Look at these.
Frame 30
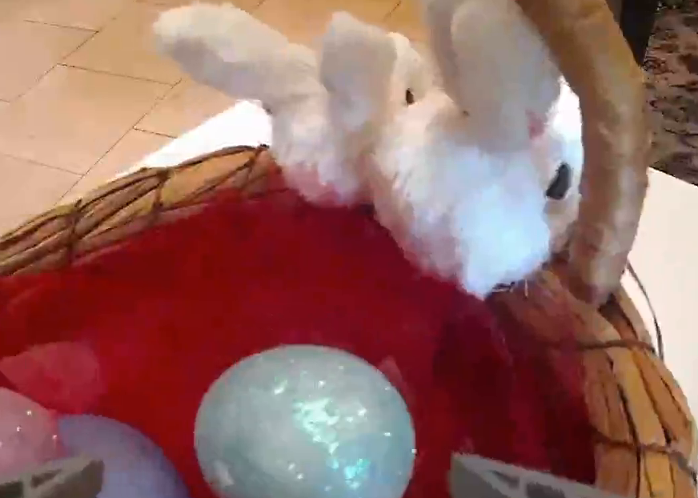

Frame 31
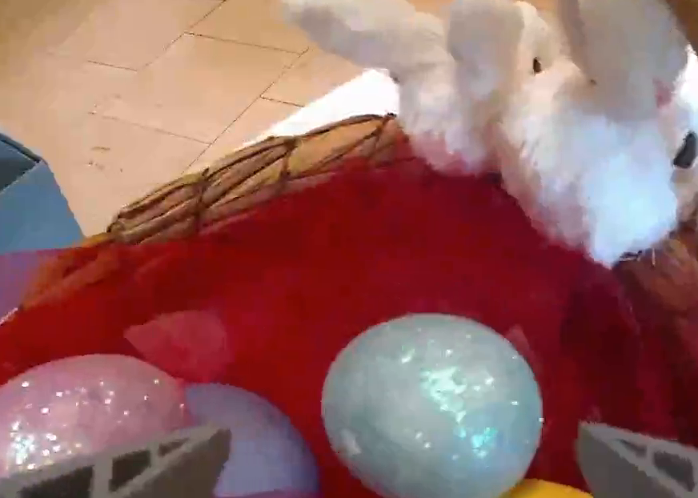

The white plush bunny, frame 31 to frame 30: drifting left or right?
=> left
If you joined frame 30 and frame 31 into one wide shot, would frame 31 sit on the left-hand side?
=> yes
